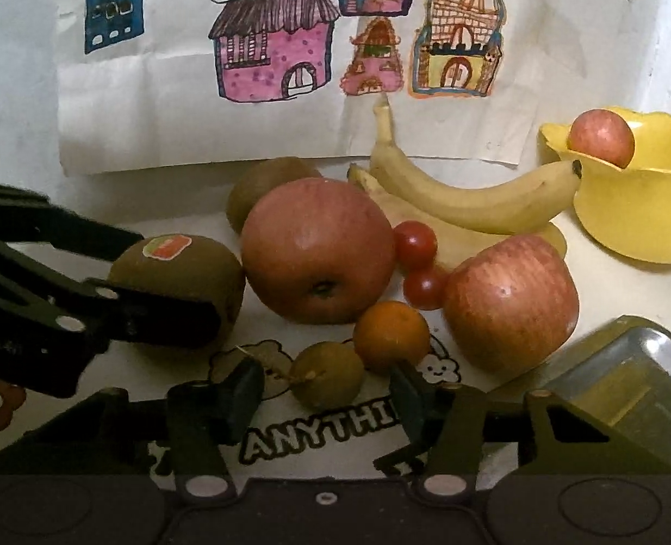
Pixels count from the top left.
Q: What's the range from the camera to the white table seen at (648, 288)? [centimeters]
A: Around 26.1 cm.
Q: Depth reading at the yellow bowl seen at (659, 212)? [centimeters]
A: That's 21.8 cm.
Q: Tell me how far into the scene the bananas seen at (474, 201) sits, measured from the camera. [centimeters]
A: Somewhere near 24.4 cm.
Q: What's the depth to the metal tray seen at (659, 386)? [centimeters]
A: The metal tray seen at (659, 386) sits about 17.7 cm away.
